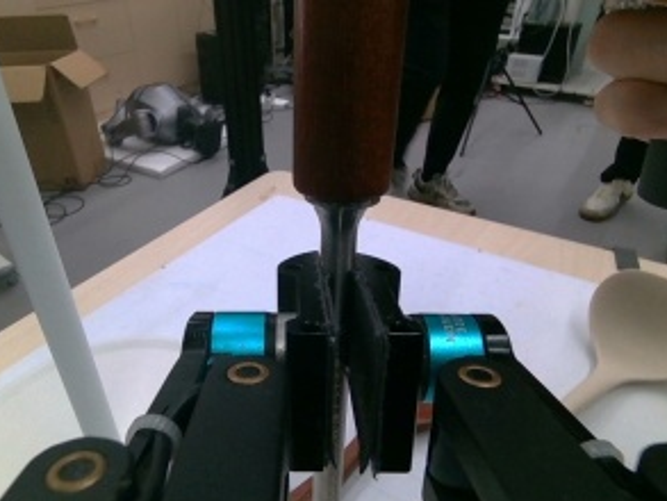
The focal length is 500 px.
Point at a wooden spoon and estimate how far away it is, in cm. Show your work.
Position in the image: (663, 331)
Edges: (619, 272), (654, 380)
Size in pixels = sqrt((654 - 619)**2 + (380 - 272)**2) = 114 px
Actual size ~ 8.0 cm
Distance = focal length * actual size / size in pixels = 500 * 8.0 / 114 = 35.1 cm
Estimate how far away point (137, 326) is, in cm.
42.0
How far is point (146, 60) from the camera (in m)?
2.82
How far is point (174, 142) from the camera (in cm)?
241.4
